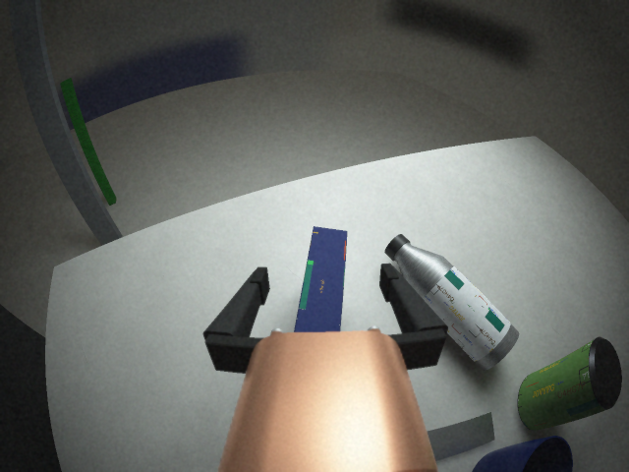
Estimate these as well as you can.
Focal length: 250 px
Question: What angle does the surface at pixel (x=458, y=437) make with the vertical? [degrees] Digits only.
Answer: 90

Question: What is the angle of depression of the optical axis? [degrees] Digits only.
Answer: 48

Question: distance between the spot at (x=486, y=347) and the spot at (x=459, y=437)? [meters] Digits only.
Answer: 0.092

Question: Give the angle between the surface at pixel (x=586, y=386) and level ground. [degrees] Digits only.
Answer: 90

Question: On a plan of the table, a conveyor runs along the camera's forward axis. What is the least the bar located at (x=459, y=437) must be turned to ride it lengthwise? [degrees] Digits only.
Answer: 86

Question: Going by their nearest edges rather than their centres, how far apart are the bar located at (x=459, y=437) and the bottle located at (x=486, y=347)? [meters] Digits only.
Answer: 0.049

